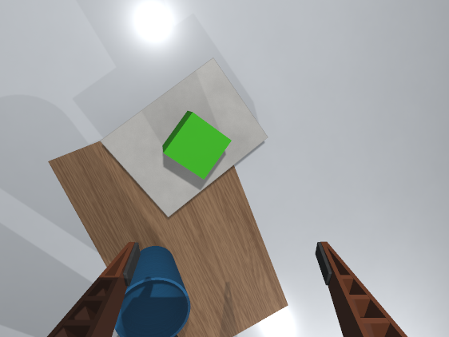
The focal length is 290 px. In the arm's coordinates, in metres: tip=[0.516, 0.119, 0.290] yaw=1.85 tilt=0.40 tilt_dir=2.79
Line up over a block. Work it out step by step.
Block: at (196, 144)
Where the gripper would land: (181, 153)
Gap right in the picture ~ 0.017 m
Gap up in the picture ~ 0.009 m
Picture right, in the arm's axes = (cos(yaw), sin(yaw)) = (cos(1.85), sin(1.85)) = (-0.276, 0.961)
Picture up, in the arm's axes = (-sin(yaw), cos(yaw)) = (-0.961, -0.276)
Move = gap right * picture right + gap up * picture up = 0.017 * (-0.276, 0.961) + 0.009 * (-0.961, -0.276) = (-0.013, 0.014) m
New position = tip + move = (0.516, 0.119) + (-0.013, 0.014) = (0.503, 0.133) m
Length of the move = sqrt((-0.013)**2 + 0.014**2) = 0.019 m
Lined up before moving (within 0.02 m)? 0.019 < 0.02, so yes
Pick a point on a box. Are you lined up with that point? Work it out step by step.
Box: at (160, 122)
Where the gripper would land: (181, 153)
Gap right in the picture ~ -0.020 m
Gap up in the picture ~ 0.031 m
Picture right, in the arm's axes = (cos(yaw), sin(yaw)) = (cos(1.85), sin(1.85)) = (-0.276, 0.961)
Picture up, in the arm's axes = (-sin(yaw), cos(yaw)) = (-0.961, -0.276)
Move = gap right * picture right + gap up * picture up = -0.020 * (-0.276, 0.961) + 0.031 * (-0.961, -0.276) = (-0.024, -0.028) m
New position = tip + move = (0.516, 0.119) + (-0.024, -0.028) = (0.492, 0.091) m
Length of the move = sqrt((-0.024)**2 + (-0.028)**2) = 0.037 m
Lined up (within 0.02 m)? 0.037 >= 0.02, so no
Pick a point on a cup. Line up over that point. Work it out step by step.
Cup: at (154, 298)
Where the gripper would land: (181, 153)
Gap right in the picture ~ -0.037 m
Gap up in the picture ~ -0.213 m
Picture right, in the arm's axes = (cos(yaw), sin(yaw)) = (cos(1.85), sin(1.85)) = (-0.276, 0.961)
Picture up, in the arm's axes = (-sin(yaw), cos(yaw)) = (-0.961, -0.276)
Move = gap right * picture right + gap up * picture up = -0.037 * (-0.276, 0.961) + (-0.213) * (-0.961, -0.276) = (0.215, 0.023) m
New position = tip + move = (0.516, 0.119) + (0.215, 0.023) = (0.731, 0.142) m
Length of the move = sqrt(0.215**2 + 0.023**2) = 0.216 m
Lined up before moving (within 0.02 m)? 0.216 >= 0.02, so no
